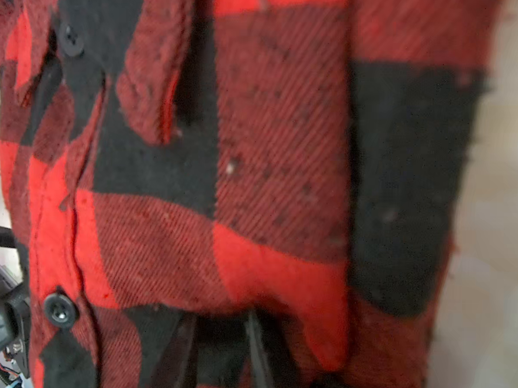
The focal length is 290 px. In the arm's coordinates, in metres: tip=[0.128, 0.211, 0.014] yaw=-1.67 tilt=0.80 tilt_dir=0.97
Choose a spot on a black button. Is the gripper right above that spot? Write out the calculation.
Black button: pixel (59, 308)
Spot straight below the gripper: (219, 324)
Error right in the picture ≈ -0.053 m
Error up in the picture ≈ -0.003 m
Picture right, in the arm's axes = (cos(yaw), sin(yaw)) = (cos(-1.67), sin(-1.67)) = (-0.099, -0.995)
Picture up, in the arm's axes = (-sin(yaw), cos(yaw)) = (0.995, -0.099)
Move = error right * picture right + error up * picture up = -0.053 * (-0.099, -0.995) + (-0.003) * (0.995, -0.099) = (0.002, 0.053) m
New position = tip + move = (0.128, 0.211) + (0.002, 0.053) = (0.130, 0.264) m
Length of the move = sqrt(0.002^2 + 0.053^2) = 0.053 m
Lined up (within 0.02 m)? 0.053 >= 0.02, so no
